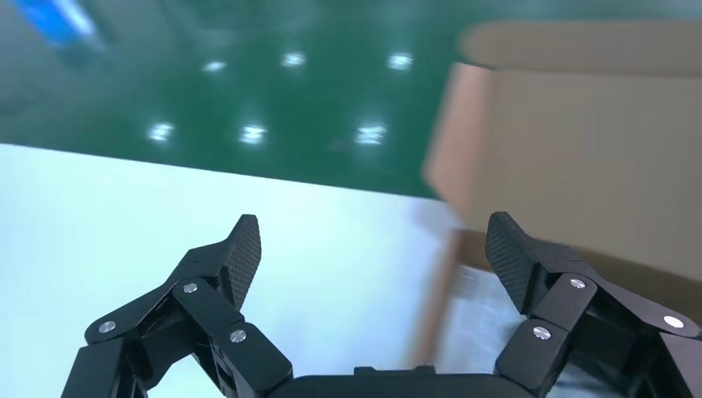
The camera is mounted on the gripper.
**Estimate the distance between the camera and the point at 657,137. I need it in inches. No need to be exact.**
11 inches, roughly.

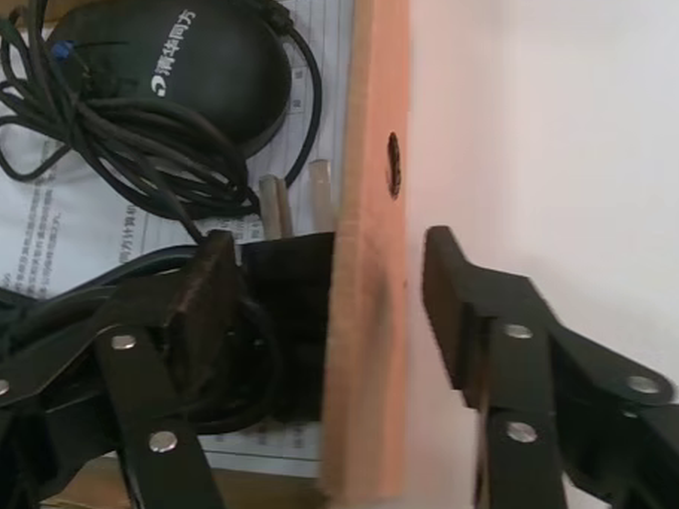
**Estimate the distance between the camera and the point at 61,174. I need it in inches. No need to be exact.**
9 inches, roughly.

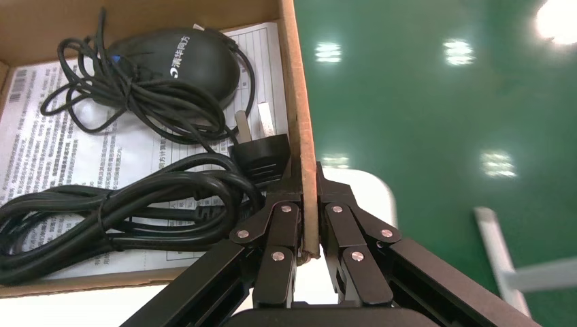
**Estimate the distance between the camera and the point at 447,56. I need it in inches. No need to be exact.**
52 inches, roughly.

